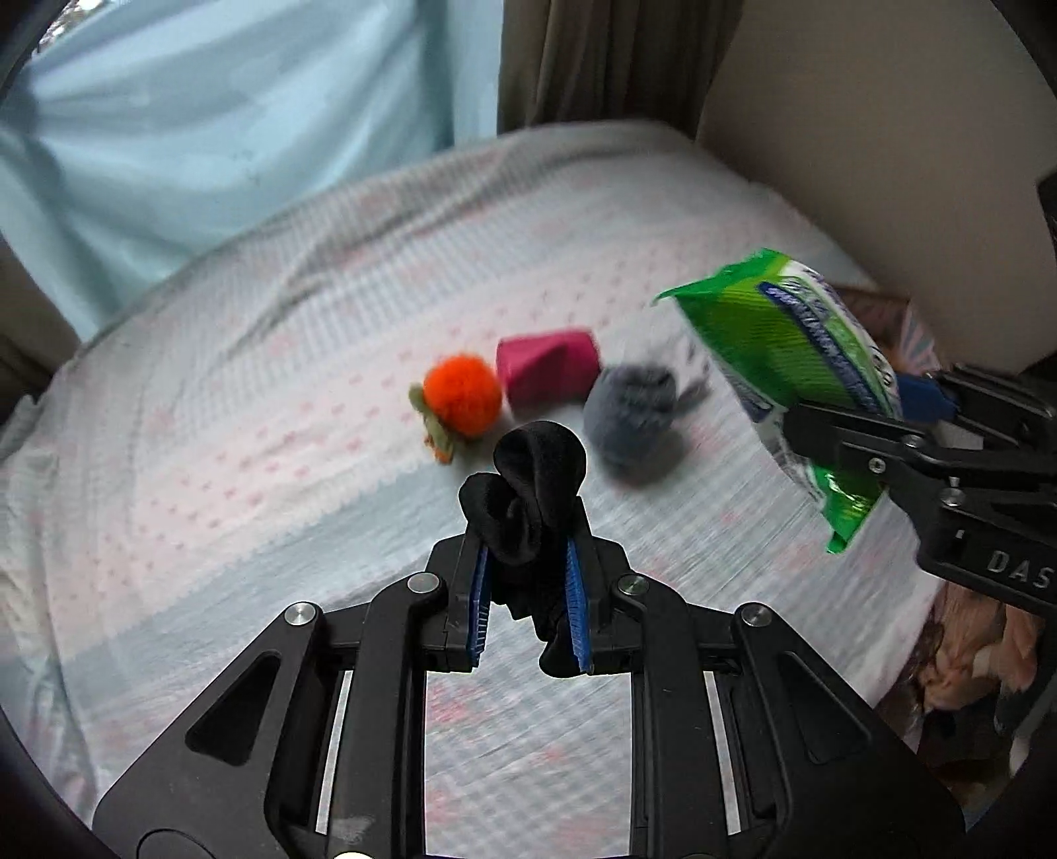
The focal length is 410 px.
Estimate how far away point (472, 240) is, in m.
0.530
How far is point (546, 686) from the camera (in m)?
0.266
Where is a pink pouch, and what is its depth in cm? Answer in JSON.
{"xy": [541, 368], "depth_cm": 38.1}
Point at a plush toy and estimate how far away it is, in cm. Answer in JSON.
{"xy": [456, 401], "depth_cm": 33.5}
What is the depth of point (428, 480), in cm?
35.6
